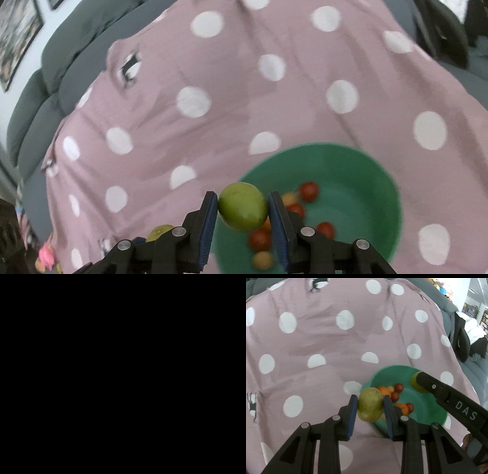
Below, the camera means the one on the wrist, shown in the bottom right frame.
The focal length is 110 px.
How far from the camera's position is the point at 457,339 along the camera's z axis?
25.01 inches

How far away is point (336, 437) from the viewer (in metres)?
0.06

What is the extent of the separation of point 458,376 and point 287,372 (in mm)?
648

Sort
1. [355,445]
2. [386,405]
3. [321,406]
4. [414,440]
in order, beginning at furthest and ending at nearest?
[321,406] > [355,445] > [386,405] > [414,440]

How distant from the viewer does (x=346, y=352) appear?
0.39 meters

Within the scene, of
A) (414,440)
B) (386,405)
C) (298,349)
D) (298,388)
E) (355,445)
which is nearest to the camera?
(414,440)

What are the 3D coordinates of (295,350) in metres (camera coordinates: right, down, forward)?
(-0.244, -0.084, 0.290)

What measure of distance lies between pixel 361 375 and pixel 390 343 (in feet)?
0.69

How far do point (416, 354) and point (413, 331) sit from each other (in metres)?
0.11

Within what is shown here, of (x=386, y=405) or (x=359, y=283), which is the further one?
(x=359, y=283)

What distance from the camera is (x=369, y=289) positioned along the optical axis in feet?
0.93

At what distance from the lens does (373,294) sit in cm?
30.1

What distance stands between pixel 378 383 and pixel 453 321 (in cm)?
88.1

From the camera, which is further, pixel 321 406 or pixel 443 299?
pixel 443 299

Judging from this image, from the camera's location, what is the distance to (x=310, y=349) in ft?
1.04

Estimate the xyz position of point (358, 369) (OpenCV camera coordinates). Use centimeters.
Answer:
(-2.7, -2.2, 34.3)

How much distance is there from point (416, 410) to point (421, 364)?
21.1cm

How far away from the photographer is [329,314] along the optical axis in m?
0.28

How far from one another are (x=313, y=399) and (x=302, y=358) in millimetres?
162

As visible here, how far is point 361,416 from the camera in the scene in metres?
0.12

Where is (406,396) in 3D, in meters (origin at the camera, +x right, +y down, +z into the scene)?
(0.115, 0.063, 0.296)

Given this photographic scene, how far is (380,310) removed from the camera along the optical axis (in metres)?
0.36

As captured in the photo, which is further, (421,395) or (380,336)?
(380,336)
